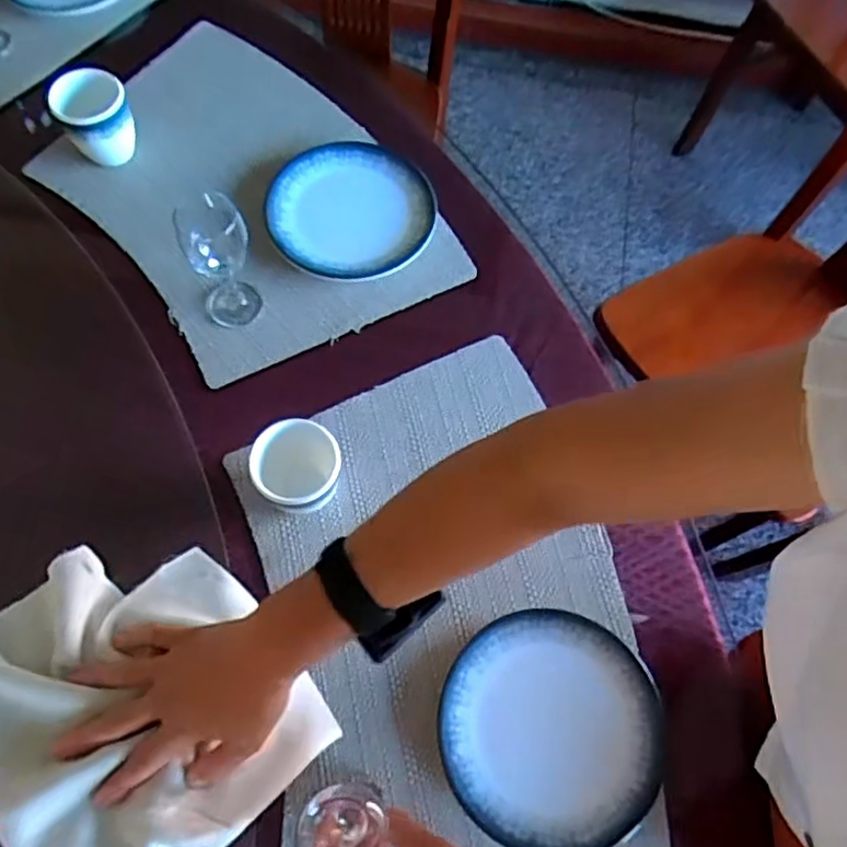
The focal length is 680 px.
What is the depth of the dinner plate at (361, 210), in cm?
72.6
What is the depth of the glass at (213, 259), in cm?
63.0
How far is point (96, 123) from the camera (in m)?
0.682
